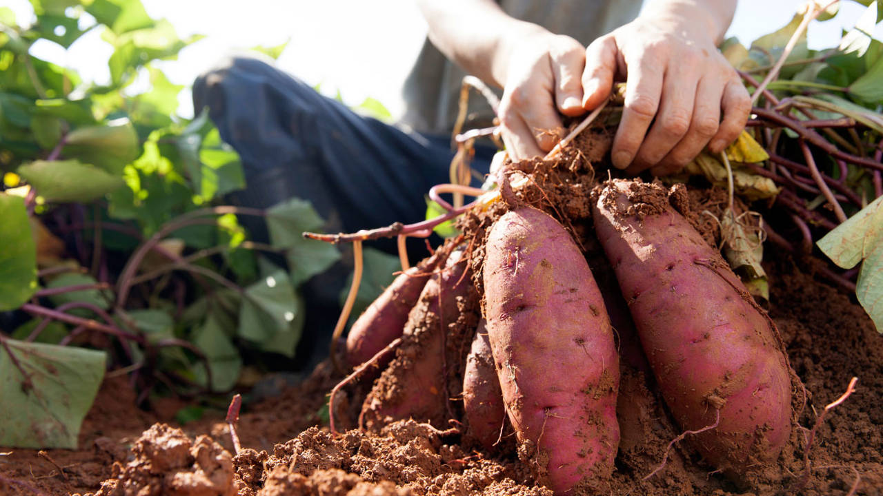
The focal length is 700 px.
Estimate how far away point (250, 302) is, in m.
0.716
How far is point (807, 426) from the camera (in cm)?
39.7
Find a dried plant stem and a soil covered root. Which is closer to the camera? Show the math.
Dried plant stem: at (348, 302), depth ≈ 50.5 cm
Soil covered root: at (429, 351), depth ≈ 45.0 cm
Comparison: 45.0 < 50.5
Closer: soil covered root
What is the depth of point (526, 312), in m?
0.384
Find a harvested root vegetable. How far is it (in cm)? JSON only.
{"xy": [697, 328], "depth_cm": 38.0}
